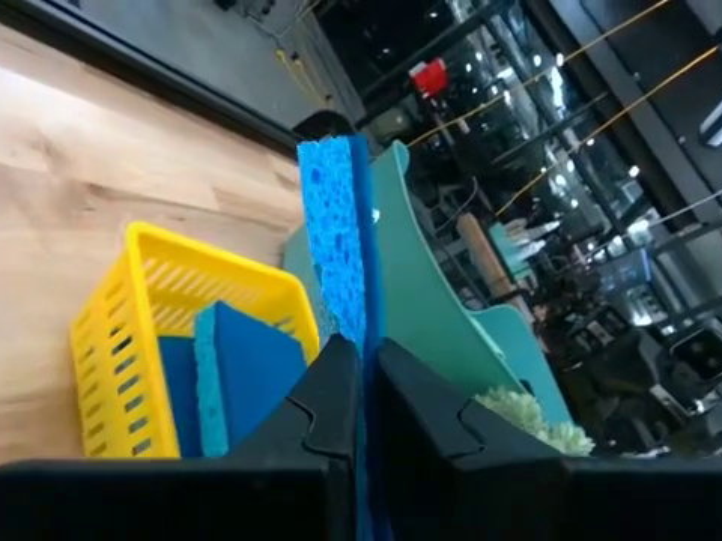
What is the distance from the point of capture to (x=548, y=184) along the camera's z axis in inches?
167.68

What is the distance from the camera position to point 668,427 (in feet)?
1.549

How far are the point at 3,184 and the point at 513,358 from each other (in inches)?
17.53

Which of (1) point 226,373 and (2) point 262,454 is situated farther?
(1) point 226,373

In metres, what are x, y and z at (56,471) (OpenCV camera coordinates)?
(-0.021, 0.014, 0.032)

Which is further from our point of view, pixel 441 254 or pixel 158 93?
pixel 441 254

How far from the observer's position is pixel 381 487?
8.9 cm

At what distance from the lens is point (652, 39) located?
4316 millimetres

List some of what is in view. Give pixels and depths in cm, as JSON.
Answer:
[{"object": "blue sponge", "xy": [334, 211], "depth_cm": 11.1}, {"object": "small yellow slotted basket", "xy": [131, 361], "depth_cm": 15.9}]

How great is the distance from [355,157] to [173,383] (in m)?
0.124

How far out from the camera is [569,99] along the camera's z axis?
4.534 metres

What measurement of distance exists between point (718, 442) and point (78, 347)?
1.677 ft

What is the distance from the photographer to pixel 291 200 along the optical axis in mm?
466

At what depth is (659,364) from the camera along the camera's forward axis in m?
0.486

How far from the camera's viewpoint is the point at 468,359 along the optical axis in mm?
288

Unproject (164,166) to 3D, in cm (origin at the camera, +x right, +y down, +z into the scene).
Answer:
(-12.9, -6.8, 31.0)

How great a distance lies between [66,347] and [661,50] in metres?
5.225

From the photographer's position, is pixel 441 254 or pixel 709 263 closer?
pixel 441 254
